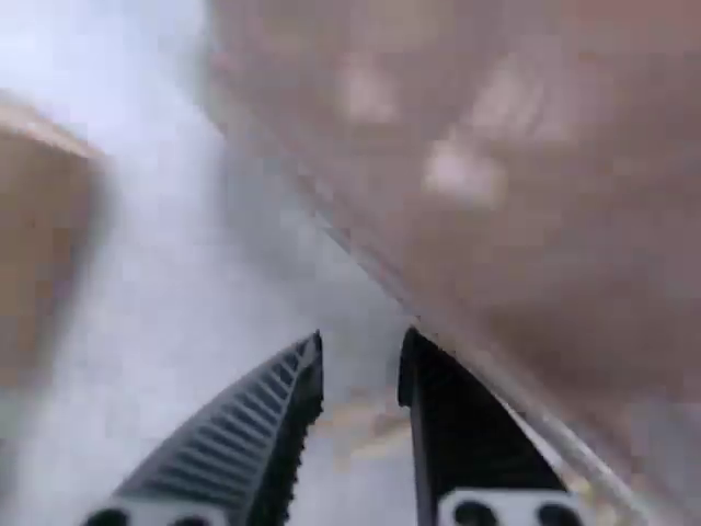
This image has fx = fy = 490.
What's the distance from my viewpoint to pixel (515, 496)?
7.7 centimeters.
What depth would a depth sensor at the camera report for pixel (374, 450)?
14.0 centimeters.
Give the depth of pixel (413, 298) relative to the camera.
12.9 centimeters.
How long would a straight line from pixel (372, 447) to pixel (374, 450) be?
0.1 centimeters.
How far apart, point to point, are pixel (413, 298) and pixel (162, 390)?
8.0 centimeters.
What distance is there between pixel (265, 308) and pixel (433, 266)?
4.8 centimeters.
